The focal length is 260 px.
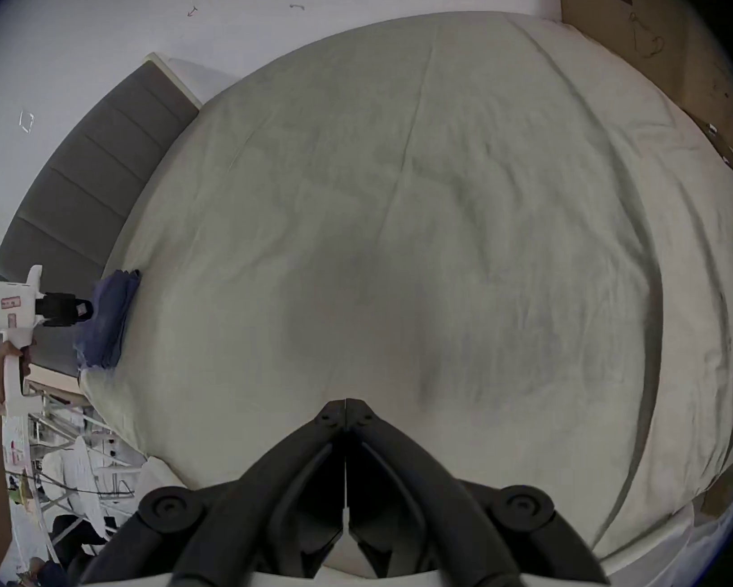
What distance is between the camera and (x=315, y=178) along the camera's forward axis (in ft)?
0.797

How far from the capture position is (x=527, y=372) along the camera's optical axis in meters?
0.126

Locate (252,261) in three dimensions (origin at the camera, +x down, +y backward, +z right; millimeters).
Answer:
(-32, -227, -109)

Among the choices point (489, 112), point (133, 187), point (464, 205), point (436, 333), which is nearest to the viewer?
point (436, 333)

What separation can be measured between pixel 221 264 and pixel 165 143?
0.855 meters

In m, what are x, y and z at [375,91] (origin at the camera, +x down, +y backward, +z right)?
(-0.283, -0.286, 0.019)

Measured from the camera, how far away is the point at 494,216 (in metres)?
0.168

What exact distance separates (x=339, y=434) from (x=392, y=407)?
75 mm

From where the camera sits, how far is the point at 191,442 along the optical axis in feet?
0.576

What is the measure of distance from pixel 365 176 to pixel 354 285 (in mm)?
111

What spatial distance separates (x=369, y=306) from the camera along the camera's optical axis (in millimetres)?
174

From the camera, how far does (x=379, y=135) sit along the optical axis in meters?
0.240

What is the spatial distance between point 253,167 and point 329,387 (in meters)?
0.300

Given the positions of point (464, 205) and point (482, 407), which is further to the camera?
point (464, 205)

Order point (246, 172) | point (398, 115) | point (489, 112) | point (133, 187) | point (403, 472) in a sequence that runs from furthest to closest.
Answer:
point (133, 187) → point (246, 172) → point (398, 115) → point (489, 112) → point (403, 472)

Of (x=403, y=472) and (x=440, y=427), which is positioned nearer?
(x=403, y=472)

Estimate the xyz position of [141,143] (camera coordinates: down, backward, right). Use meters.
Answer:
(-0.521, -0.525, -0.742)

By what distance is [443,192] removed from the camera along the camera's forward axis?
18.9 centimetres

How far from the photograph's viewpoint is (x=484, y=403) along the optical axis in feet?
0.422

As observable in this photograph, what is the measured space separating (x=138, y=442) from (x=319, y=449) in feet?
1.087

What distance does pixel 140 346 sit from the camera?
0.249 metres

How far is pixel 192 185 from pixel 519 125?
1.634ft
